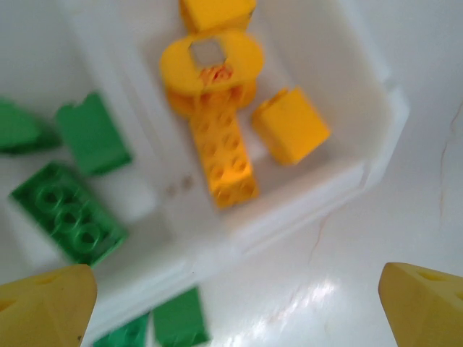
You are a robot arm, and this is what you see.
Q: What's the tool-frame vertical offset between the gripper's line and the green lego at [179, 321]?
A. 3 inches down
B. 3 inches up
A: A.
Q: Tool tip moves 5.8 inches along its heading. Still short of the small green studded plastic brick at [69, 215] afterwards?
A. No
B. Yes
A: A.
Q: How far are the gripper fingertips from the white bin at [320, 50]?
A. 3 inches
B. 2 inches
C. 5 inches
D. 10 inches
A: C.
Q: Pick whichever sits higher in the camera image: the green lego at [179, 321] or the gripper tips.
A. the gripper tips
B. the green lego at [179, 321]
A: A.
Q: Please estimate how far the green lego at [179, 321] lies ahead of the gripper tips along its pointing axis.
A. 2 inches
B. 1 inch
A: A.
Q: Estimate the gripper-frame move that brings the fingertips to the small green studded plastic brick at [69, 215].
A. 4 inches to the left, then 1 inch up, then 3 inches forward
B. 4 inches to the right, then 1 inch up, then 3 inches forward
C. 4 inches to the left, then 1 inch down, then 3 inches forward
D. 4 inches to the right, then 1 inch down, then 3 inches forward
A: C.
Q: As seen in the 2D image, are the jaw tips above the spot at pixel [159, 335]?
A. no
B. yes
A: B.
